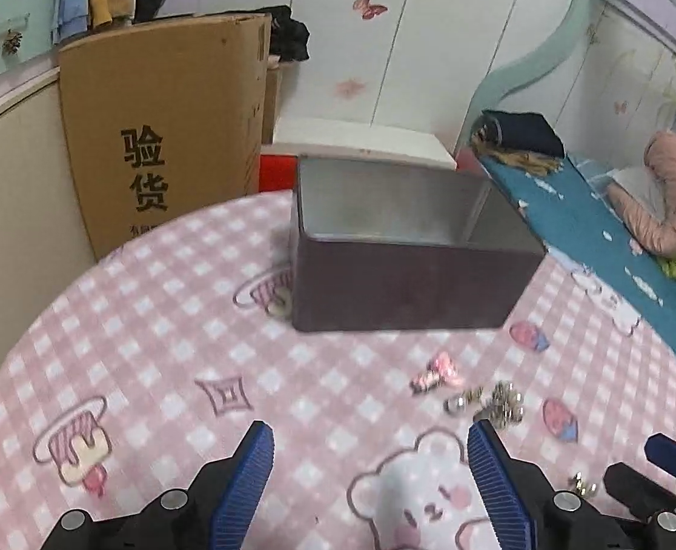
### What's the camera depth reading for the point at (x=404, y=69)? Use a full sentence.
The camera's distance to the point at (x=404, y=69) comes out to 1308 mm.

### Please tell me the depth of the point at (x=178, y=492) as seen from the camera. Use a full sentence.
The distance between the lens and the point at (x=178, y=492) is 71 mm.

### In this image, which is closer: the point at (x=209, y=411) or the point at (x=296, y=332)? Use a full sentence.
Depth-wise, of the point at (x=209, y=411) and the point at (x=296, y=332), the nearer is the point at (x=209, y=411).

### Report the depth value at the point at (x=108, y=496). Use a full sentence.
The estimated depth of the point at (x=108, y=496) from the camera is 128 mm.

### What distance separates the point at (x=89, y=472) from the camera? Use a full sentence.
In this image, the depth of the point at (x=89, y=472) is roughly 134 mm.

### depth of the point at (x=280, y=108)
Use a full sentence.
The distance between the lens and the point at (x=280, y=108) is 1387 mm.

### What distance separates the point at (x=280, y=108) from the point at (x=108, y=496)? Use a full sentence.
Measured point to point, the point at (x=280, y=108) and the point at (x=108, y=496) are 1479 mm apart.

